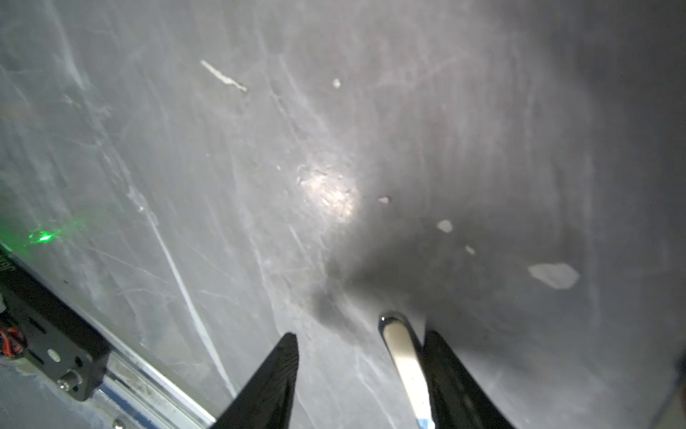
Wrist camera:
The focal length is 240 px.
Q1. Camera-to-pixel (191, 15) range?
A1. 3.1 in.

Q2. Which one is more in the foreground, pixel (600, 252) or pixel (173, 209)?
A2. Pixel (600, 252).

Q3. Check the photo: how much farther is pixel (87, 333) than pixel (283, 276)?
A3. 2.2 in.

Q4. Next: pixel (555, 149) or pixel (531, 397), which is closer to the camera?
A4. Pixel (555, 149).

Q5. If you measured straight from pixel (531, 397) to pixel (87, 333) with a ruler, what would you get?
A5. 9.8 in.

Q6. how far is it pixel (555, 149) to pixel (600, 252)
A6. 1.2 in.

